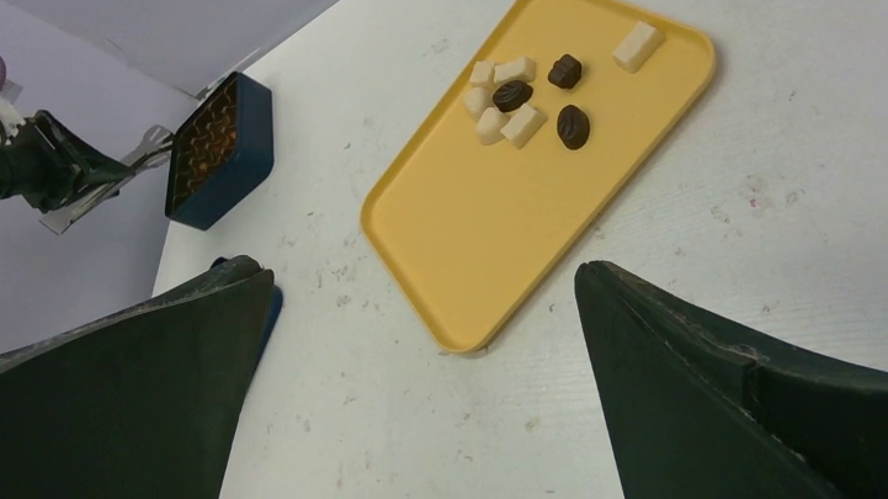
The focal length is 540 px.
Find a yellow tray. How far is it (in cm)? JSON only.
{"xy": [479, 210], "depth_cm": 46.7}
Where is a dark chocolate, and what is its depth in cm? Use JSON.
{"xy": [574, 123], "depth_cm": 41.6}
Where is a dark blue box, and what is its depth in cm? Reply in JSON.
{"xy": [222, 154], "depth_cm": 74.5}
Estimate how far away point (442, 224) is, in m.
0.489
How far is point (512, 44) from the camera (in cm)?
51.3
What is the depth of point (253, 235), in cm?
71.1
